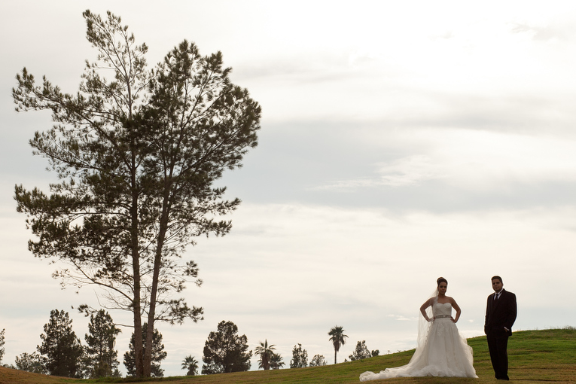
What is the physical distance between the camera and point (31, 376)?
1051 inches

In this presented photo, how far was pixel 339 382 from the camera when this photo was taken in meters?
18.1

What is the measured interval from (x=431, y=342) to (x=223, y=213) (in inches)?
768

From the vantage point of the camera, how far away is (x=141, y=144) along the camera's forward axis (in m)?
29.8

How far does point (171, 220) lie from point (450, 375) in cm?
2077

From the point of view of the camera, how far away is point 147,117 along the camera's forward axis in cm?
2986

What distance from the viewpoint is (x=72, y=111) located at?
3076 cm

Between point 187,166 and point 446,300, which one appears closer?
point 446,300

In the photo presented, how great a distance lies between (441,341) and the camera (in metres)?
14.1

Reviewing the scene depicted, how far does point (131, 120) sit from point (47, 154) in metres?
5.08

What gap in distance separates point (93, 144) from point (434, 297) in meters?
22.7

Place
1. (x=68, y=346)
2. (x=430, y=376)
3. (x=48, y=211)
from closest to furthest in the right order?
(x=430, y=376), (x=48, y=211), (x=68, y=346)

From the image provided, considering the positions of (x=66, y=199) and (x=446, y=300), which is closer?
(x=446, y=300)

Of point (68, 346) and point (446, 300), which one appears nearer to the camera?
point (446, 300)

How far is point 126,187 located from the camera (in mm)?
29007

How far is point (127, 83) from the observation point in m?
32.3

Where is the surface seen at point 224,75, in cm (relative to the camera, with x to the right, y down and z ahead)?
(-408, -741, 3315)

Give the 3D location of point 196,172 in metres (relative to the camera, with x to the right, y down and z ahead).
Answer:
(-5.57, -1.21, 31.54)

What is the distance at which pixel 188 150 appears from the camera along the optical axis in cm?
3130

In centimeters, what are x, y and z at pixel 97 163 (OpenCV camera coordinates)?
(-1096, -163, 2989)

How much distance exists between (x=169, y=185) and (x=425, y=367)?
65.0 ft

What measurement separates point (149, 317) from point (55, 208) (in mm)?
7907

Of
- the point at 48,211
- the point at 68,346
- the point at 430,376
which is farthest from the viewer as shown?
the point at 68,346
